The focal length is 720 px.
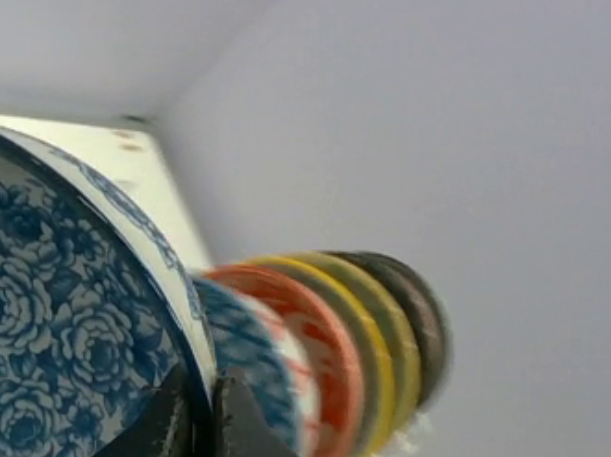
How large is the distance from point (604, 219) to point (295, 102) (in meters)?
0.361

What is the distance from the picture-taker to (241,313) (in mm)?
292

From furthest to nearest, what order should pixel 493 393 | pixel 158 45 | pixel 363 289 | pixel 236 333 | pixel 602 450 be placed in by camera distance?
pixel 158 45, pixel 493 393, pixel 602 450, pixel 363 289, pixel 236 333

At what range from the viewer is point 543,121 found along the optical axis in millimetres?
720

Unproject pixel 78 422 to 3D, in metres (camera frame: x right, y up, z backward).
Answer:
(-0.057, -0.049, -0.174)

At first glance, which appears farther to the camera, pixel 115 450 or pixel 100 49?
pixel 100 49

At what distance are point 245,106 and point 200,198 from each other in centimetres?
13.0

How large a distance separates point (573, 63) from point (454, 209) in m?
0.173

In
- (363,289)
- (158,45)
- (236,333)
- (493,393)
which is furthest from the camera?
(158,45)

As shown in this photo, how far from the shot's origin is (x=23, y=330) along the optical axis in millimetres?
172

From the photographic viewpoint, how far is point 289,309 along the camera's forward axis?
328mm

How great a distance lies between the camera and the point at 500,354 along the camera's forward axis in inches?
28.95

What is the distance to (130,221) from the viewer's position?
0.142 metres

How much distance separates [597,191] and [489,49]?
0.176 m

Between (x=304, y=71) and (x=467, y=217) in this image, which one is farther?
(x=304, y=71)

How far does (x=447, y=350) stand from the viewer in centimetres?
43.8

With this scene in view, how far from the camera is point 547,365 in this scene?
0.713m

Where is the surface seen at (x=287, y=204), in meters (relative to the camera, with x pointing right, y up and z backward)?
(-0.022, 0.027, -0.863)

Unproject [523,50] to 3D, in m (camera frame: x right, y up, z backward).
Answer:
(0.207, 0.169, -0.732)

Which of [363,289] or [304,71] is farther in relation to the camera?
[304,71]

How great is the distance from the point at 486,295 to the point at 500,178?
11.7 centimetres

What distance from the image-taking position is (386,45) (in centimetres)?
80.3

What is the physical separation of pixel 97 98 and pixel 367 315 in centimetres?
56.7
